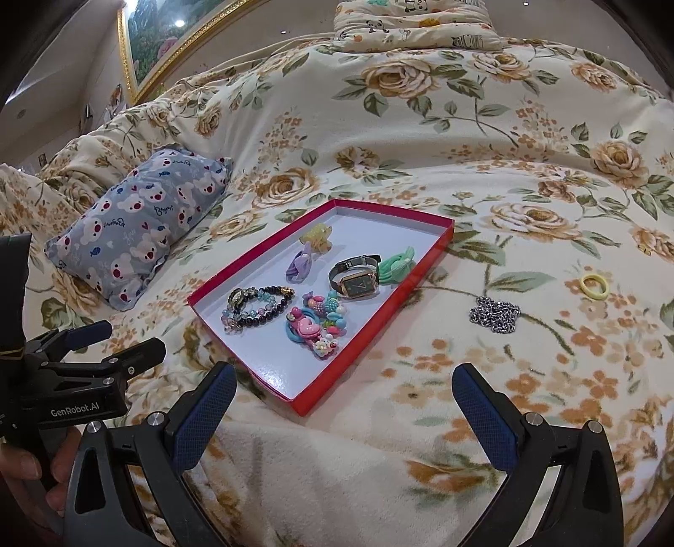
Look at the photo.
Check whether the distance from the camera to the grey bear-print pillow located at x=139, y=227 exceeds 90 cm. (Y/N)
N.

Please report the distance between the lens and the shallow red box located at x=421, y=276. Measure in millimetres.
268 mm.

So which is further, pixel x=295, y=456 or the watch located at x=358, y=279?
The watch located at x=358, y=279.

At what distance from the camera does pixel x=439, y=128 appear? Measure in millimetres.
467 mm.

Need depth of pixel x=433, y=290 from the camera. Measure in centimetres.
25.5 cm.

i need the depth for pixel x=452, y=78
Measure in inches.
16.1 in.

